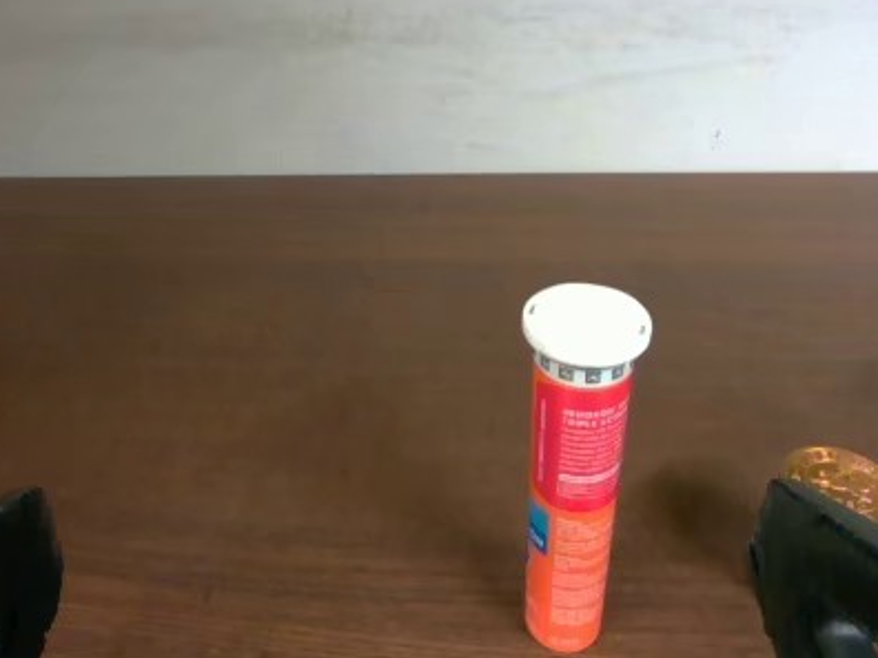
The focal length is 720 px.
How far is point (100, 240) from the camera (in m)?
0.57
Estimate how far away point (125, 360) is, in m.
0.43
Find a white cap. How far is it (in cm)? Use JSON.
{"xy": [584, 322], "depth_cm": 18.8}
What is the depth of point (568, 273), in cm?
47.8
